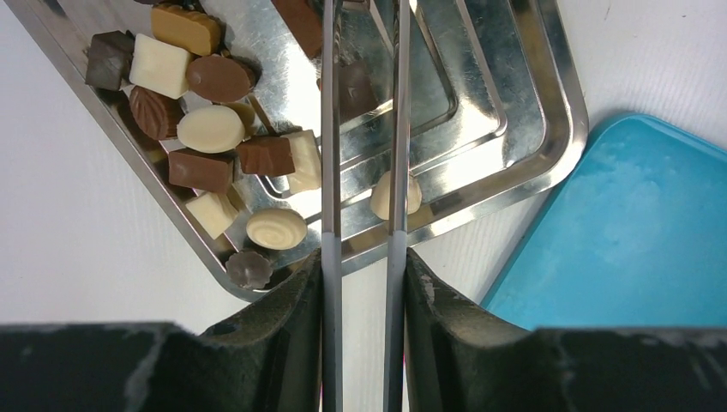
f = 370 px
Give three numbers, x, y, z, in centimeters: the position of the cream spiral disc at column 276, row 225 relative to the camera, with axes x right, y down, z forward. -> (-6.0, 1.2, 23.9)
